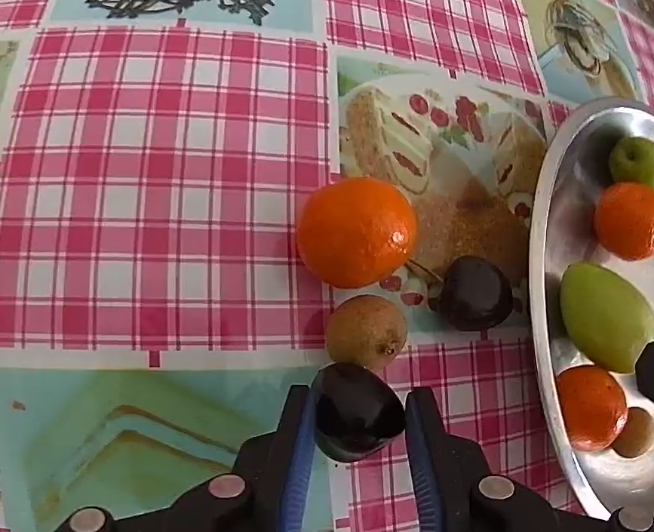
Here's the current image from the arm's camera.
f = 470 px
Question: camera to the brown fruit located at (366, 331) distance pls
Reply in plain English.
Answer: Somewhere near 14.0 centimeters.

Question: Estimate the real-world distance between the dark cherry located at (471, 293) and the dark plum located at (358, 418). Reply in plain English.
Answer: Straight line: 6.6 centimeters.

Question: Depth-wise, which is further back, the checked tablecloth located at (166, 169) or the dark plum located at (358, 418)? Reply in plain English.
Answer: Probably the checked tablecloth.

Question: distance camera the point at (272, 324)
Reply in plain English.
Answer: Maybe 15.3 centimeters.

